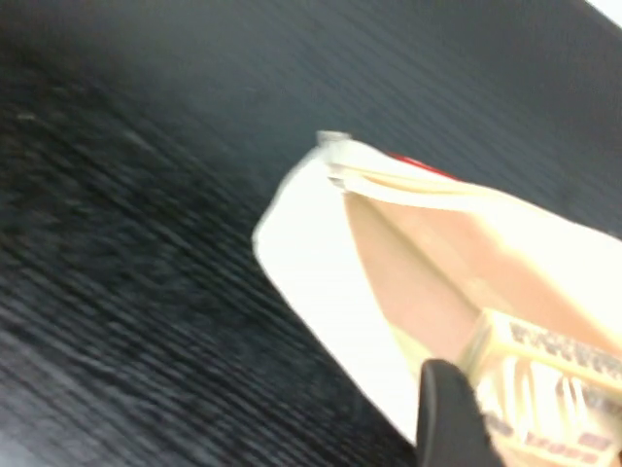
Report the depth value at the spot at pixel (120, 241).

277 mm.

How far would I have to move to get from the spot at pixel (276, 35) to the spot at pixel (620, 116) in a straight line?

Estimated: 176 mm.

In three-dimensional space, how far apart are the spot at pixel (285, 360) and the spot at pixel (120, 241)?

Somewhere around 95 mm.

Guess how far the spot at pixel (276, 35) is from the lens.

Around 287 mm.

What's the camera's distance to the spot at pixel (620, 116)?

The camera is 298 mm from the spot at pixel (620, 116).

